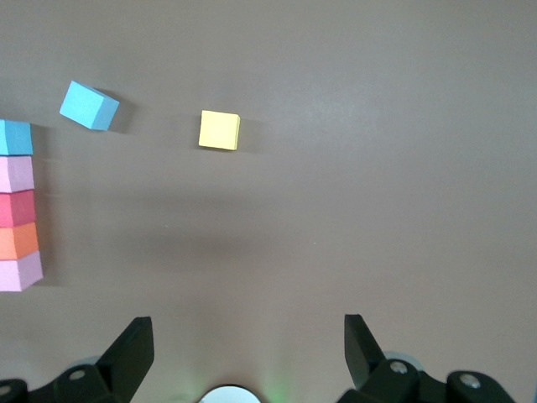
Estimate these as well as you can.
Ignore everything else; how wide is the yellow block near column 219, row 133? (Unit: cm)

6.5 cm

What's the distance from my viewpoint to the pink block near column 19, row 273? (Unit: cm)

60.1 cm

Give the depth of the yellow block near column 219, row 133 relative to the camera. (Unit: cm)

55.9 cm

